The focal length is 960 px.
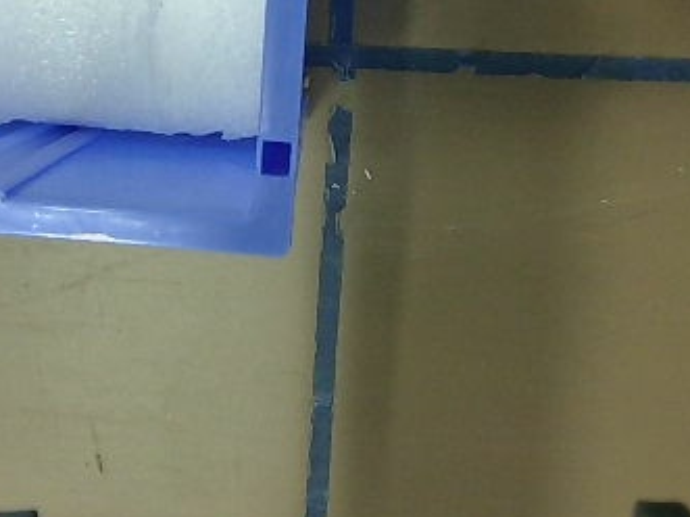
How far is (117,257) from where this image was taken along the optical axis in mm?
418

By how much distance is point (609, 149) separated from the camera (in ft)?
1.345

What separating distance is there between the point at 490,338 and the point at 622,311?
0.057 meters

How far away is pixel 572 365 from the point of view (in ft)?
1.432

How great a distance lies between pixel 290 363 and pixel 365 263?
5.7 cm

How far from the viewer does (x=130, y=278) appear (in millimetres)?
421

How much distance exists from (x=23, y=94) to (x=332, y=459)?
21.1cm

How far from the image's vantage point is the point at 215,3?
378 mm

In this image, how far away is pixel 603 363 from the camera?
43.7cm

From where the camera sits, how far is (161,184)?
33.1 centimetres

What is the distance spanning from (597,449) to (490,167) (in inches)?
5.39

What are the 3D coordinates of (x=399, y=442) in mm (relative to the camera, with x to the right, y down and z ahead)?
(24, 82, 445)

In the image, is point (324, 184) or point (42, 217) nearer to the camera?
point (42, 217)

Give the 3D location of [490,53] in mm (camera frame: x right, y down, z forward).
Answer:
(60, -84, 397)

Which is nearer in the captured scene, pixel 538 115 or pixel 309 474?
pixel 538 115

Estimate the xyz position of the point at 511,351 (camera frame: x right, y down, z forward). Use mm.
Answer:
(72, 40, 434)

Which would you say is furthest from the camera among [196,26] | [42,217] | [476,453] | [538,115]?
[476,453]

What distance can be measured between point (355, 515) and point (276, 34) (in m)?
0.251

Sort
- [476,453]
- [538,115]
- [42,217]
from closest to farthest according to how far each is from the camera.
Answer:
[42,217] < [538,115] < [476,453]

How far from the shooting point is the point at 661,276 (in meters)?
0.426

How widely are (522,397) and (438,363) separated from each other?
0.130 ft

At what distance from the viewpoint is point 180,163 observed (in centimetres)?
36.2

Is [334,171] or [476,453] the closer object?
[334,171]
